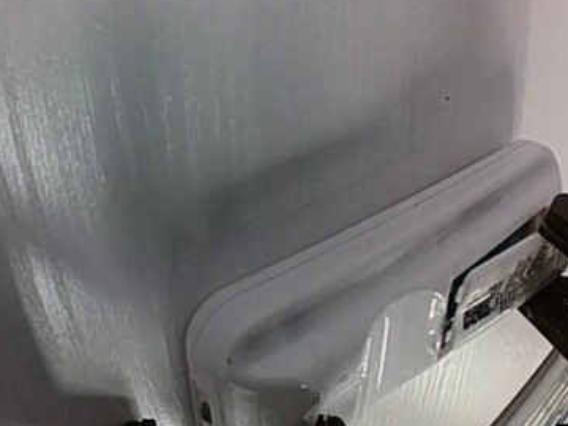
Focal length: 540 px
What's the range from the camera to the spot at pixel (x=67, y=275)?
roughly 7.5 centimeters

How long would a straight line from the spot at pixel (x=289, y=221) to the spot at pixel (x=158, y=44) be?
roughly 4.5 centimeters

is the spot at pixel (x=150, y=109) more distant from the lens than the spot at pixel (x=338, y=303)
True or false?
false

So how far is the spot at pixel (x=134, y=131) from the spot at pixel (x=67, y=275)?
roughly 2.4 centimeters

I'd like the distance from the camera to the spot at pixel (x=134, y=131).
roughly 7.5 centimeters

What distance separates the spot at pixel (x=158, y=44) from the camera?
roughly 7.3 centimeters

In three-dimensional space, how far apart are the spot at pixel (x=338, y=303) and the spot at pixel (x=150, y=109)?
roughly 4.8 centimeters

